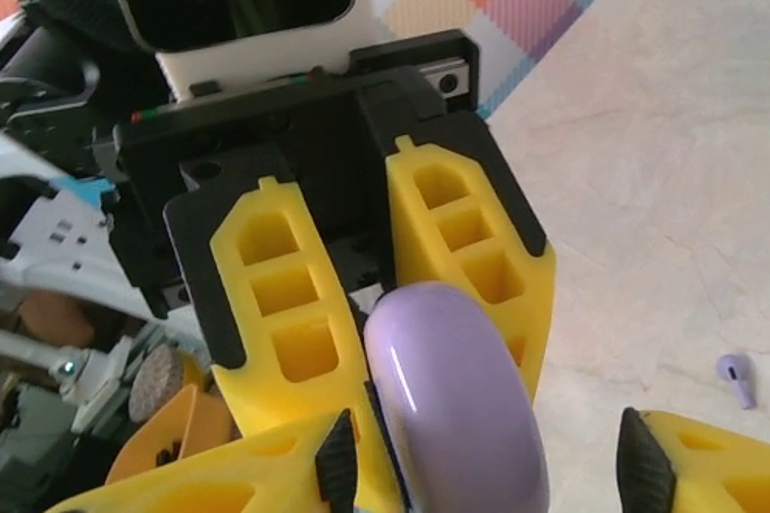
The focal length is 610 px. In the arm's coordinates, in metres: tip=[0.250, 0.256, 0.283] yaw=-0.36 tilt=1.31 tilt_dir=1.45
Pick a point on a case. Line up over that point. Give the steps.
Case: pixel (462, 437)
Where the gripper would land: (485, 444)
Gap right in the image ≈ 0.003 m
Gap up in the image ≈ -0.003 m
Image right, in the arm's axes = (cos(yaw), sin(yaw)) = (cos(-0.36), sin(-0.36)) = (0.936, -0.352)
Image up, in the arm's axes = (-sin(yaw), cos(yaw)) = (0.352, 0.936)
Move = gap right × image right + gap up × image up = 0.003 × (0.936, -0.352) + (-0.003) × (0.352, 0.936) = (0.002, -0.004) m
New position = tip + move = (0.250, 0.256) + (0.002, -0.004) = (0.252, 0.252) m
Length of the move = √(0.002² + (-0.004)²) = 0.004 m
Already lined up (within 0.02 m)? 0.004 < 0.02, so yes
